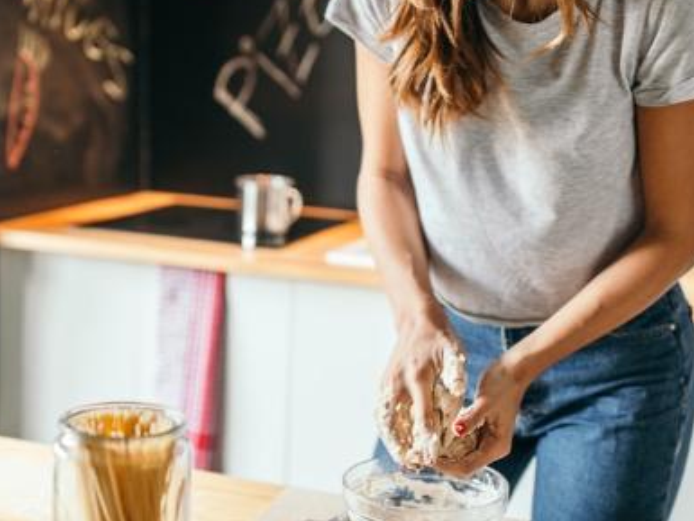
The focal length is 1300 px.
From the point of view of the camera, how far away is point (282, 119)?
2.86 metres

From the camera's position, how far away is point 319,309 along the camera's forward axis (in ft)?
7.42

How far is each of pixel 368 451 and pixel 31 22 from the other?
1.06 meters

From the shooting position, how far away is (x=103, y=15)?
2.77m

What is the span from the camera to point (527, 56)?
1373 millimetres

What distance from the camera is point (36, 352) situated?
2475 mm

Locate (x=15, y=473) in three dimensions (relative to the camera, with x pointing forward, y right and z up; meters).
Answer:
(1.33, -0.34, -0.22)

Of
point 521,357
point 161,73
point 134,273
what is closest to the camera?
point 521,357

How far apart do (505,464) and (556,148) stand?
1.26 feet

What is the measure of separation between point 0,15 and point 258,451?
3.10ft

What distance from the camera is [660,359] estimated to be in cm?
148

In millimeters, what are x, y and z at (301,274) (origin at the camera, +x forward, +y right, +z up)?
(2234, -78, -25)

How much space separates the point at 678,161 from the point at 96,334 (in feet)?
4.48

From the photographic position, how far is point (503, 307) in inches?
58.8

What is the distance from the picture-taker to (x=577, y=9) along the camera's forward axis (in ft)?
4.38

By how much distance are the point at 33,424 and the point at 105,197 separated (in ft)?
1.91

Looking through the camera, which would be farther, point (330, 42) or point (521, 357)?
point (330, 42)

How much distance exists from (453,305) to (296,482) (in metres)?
0.91

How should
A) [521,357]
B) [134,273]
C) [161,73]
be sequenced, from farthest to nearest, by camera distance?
[161,73] > [134,273] > [521,357]

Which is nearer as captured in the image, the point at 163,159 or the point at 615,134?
the point at 615,134

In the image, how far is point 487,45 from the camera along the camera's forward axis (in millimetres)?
1389

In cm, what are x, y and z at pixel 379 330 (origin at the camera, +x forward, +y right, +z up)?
(222, 5, -12)
